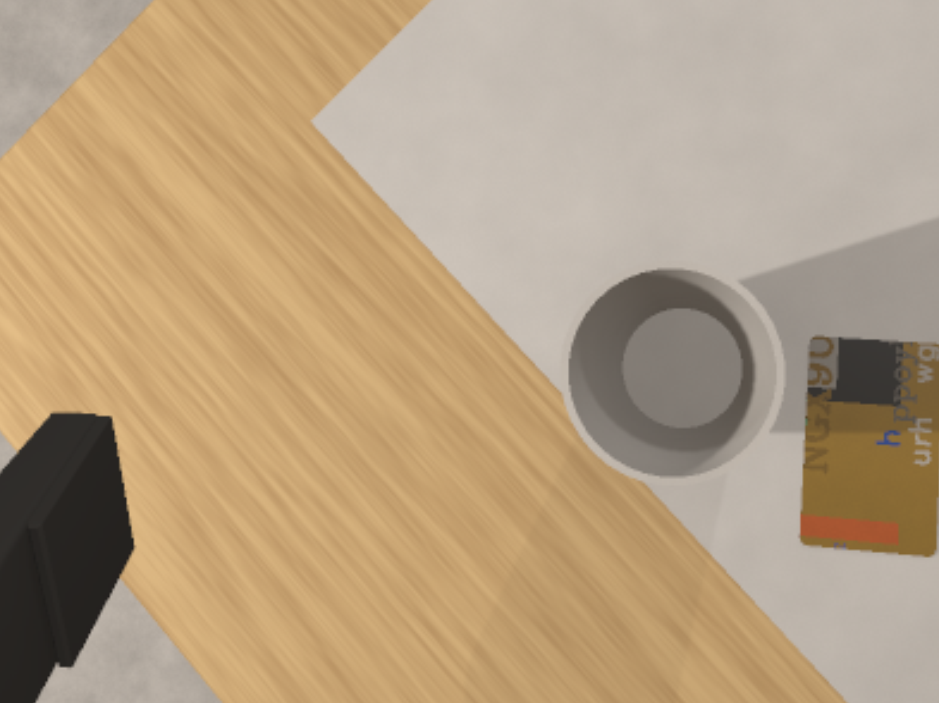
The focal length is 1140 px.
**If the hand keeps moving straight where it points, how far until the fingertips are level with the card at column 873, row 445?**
28.2 cm forward.

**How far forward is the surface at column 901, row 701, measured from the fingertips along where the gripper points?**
Something like 22.9 cm.

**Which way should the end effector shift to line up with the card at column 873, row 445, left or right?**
I'm going with right.

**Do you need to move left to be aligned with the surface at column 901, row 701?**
no

